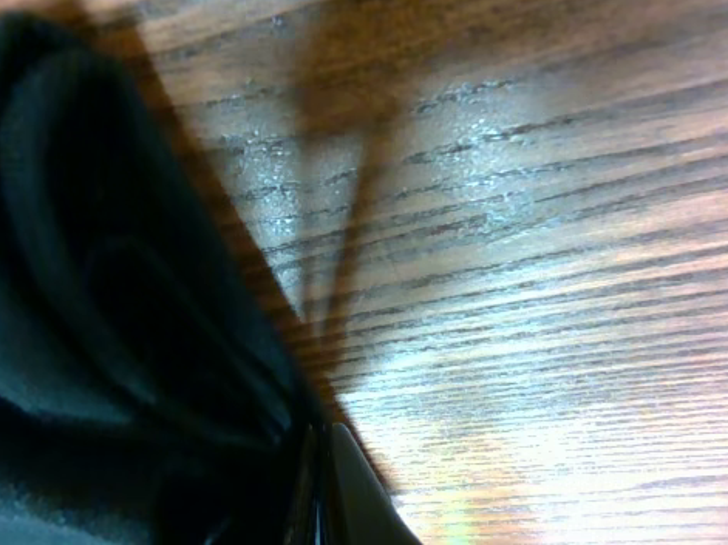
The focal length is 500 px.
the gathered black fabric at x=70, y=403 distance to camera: 7.8 centimeters
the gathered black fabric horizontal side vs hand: left
